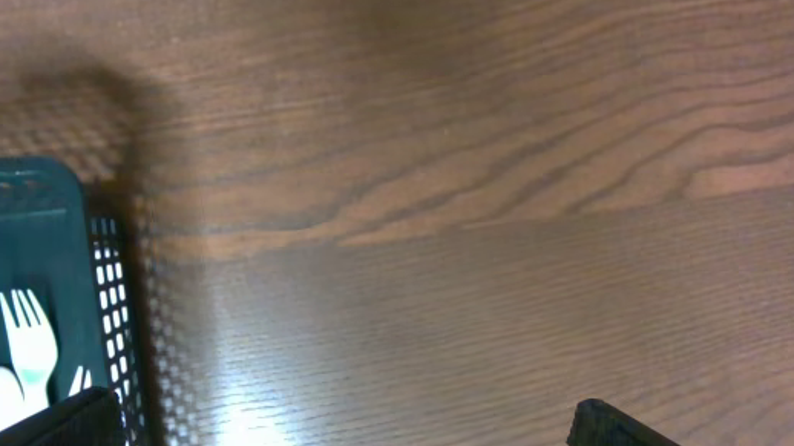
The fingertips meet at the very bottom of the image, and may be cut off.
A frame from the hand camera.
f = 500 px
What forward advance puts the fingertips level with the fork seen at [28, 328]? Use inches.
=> 7 inches forward.
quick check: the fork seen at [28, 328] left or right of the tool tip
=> Confirmed: left.
